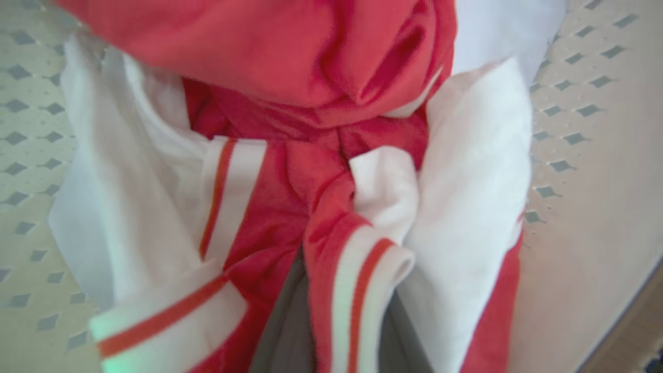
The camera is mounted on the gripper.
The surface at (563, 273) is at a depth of ten centimetres.
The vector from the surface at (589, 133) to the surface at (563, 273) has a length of six centimetres.
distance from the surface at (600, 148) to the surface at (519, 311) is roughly seven centimetres
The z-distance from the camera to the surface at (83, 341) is ten centimetres.
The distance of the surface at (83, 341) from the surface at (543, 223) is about twenty-one centimetres.
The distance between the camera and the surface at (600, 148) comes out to ten centimetres.
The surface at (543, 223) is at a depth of eleven centimetres.
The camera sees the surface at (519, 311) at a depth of eleven centimetres.
